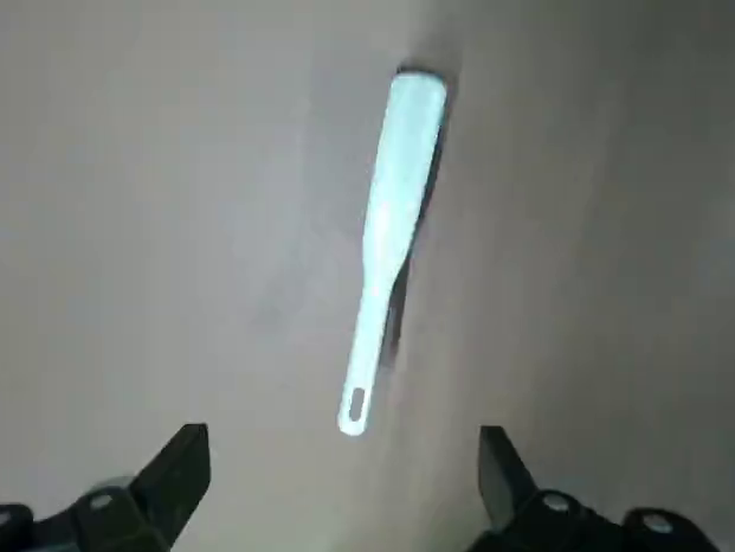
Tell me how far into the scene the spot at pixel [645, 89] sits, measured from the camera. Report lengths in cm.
About 33.7 cm.

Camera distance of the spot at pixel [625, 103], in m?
That's 0.342 m.

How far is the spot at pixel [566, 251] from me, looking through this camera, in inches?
I'd say 15.1 in.

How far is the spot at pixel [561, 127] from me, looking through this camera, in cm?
35.1 cm, roughly.

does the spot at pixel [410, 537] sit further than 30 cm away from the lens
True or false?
True.

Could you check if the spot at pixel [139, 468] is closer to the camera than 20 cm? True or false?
False.

